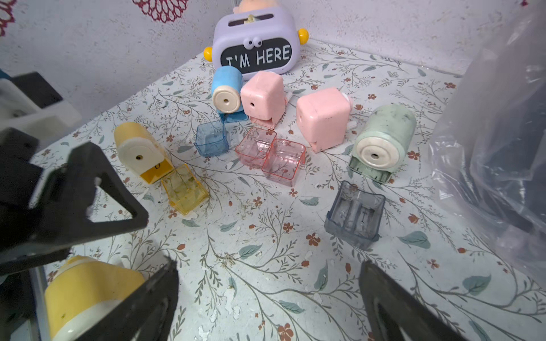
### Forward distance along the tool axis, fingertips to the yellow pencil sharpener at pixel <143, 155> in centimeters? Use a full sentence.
Counting only the direction the gripper points, the yellow pencil sharpener at pixel <143, 155> is ahead of the jaw tips by 19.4 centimetres.

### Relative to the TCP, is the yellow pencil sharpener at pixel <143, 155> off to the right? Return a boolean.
false

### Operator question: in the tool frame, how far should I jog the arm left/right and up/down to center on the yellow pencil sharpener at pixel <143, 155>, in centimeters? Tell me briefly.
Go 19.0 centimetres left and 2.3 centimetres down.

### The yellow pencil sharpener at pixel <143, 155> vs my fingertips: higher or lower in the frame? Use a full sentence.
In the frame, the yellow pencil sharpener at pixel <143, 155> appears higher than the fingertips.

